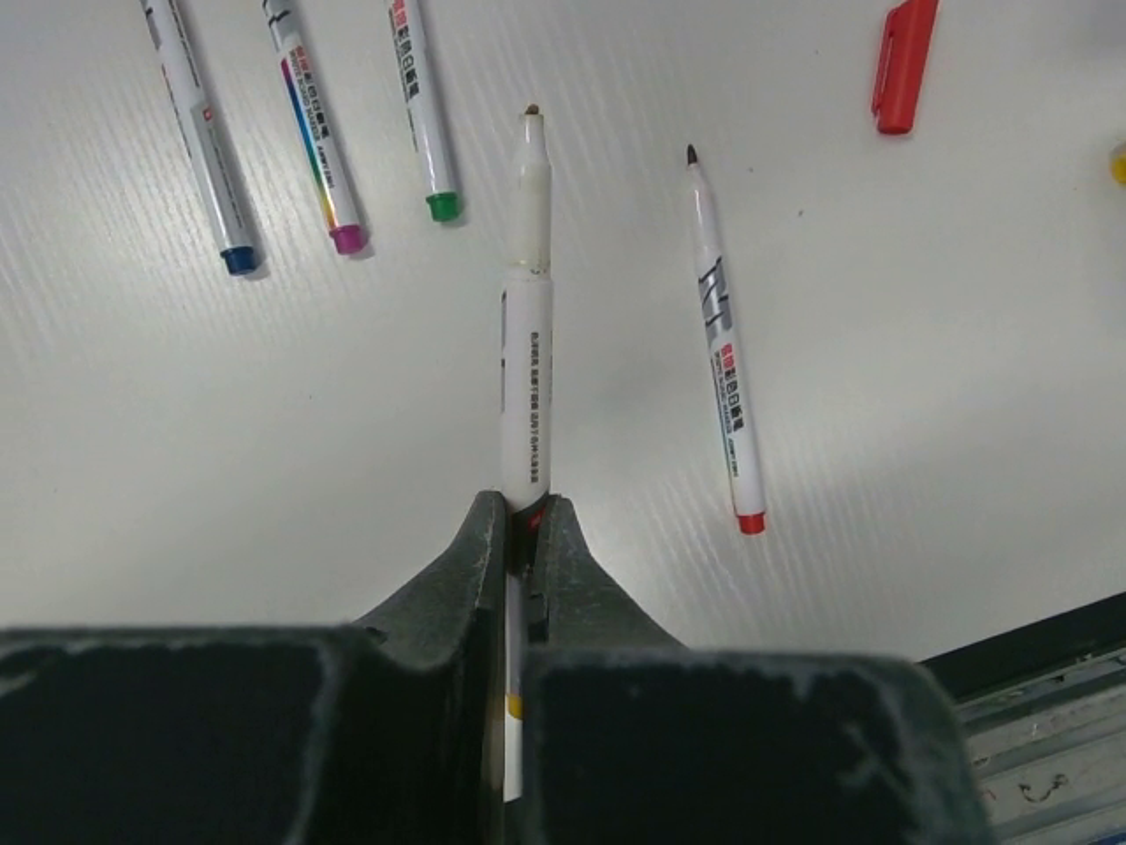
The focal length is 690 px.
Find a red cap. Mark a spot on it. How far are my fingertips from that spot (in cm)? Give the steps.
Where the fingertips would meet: pixel (566, 514), depth ≈ 14.9 cm
Red cap: pixel (908, 27), depth ≈ 22.1 cm
Forward = object depth − fingertip depth = 22.1 − 14.9 = 7.2 cm
Right of the fingertips ≈ 11.2 cm
Down from the fingertips ≈ -14.9 cm
Distance = √(forward² + right² + down²) = √(7.2² + 11.2² + (-14.9)²) = 20.0 cm
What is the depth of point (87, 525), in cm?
24.5
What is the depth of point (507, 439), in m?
0.142
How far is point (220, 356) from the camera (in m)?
0.238
